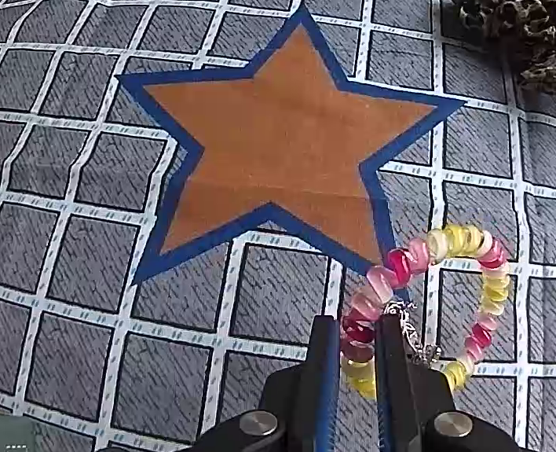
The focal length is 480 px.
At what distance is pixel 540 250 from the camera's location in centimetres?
18.9

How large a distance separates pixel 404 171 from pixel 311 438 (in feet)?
0.516

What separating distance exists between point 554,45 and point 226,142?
17.2cm

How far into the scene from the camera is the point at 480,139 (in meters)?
0.214

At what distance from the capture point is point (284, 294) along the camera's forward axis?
0.186 meters

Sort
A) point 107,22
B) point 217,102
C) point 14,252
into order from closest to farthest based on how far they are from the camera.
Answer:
1. point 14,252
2. point 217,102
3. point 107,22

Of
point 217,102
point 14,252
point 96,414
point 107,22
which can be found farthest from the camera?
point 107,22

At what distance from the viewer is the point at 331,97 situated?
0.221 m

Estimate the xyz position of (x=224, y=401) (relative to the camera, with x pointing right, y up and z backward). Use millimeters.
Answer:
(-21, -64, -171)

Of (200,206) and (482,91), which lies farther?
(482,91)

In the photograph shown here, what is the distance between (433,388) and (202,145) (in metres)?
0.156

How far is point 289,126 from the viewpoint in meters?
0.215

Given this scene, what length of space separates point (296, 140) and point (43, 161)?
0.119 metres

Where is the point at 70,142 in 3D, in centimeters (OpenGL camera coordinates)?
(-9.9, 3.8, -21.2)

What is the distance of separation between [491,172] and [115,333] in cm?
17.7

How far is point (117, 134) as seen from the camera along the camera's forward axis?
0.215 meters

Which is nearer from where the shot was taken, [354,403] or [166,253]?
[354,403]

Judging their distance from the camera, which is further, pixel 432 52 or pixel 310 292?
pixel 432 52

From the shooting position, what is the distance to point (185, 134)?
0.703 ft

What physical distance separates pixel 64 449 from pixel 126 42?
19.5 centimetres

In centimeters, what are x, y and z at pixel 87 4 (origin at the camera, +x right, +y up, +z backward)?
(-11.5, 12.5, -24.5)

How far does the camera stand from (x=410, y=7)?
0.249m

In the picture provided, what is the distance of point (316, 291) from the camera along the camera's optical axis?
187 mm
